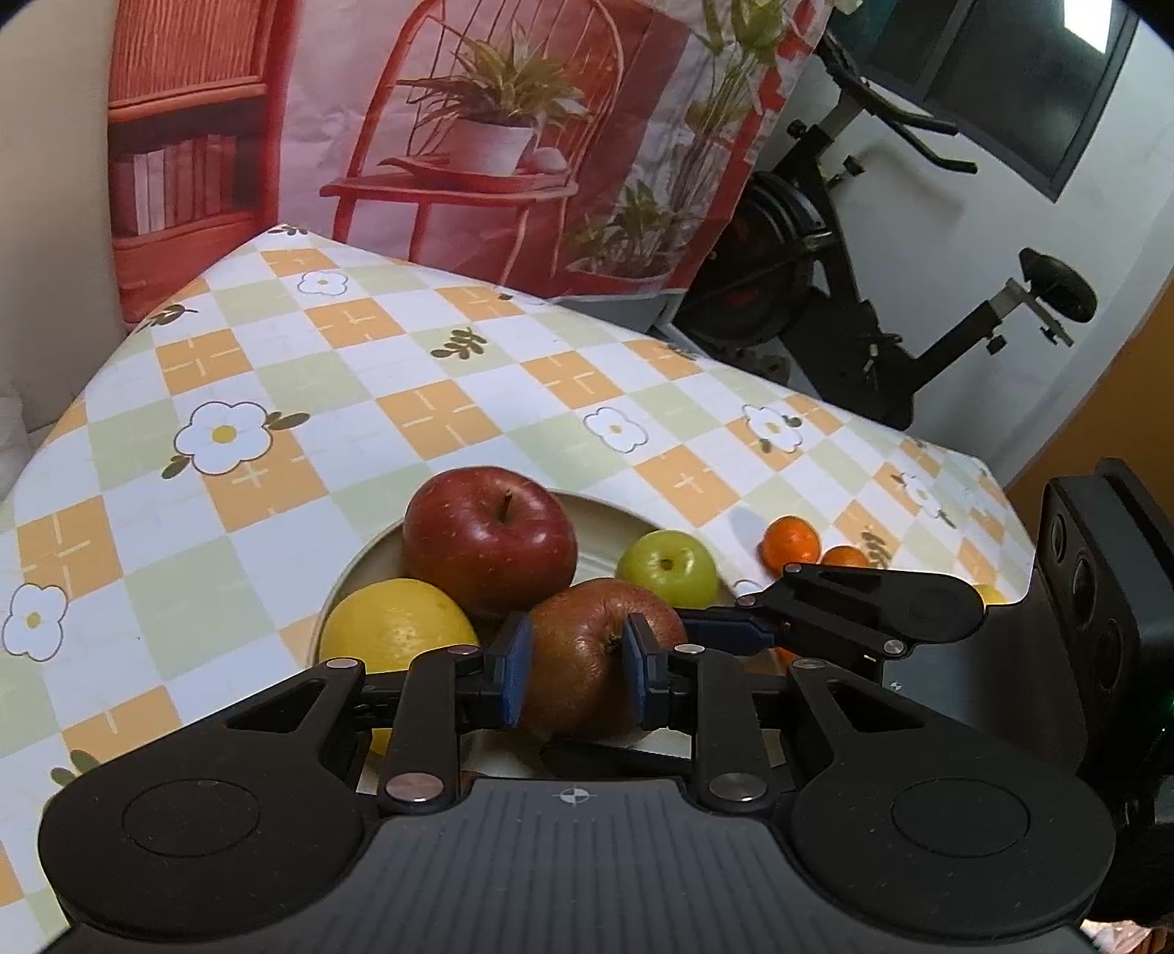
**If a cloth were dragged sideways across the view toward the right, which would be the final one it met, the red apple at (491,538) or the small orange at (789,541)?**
the small orange

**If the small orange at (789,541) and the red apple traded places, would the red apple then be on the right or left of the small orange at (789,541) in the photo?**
right

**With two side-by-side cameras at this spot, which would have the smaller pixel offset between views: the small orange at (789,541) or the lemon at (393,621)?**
the small orange

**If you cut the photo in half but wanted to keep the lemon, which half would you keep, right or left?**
left

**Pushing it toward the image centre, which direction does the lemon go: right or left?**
right

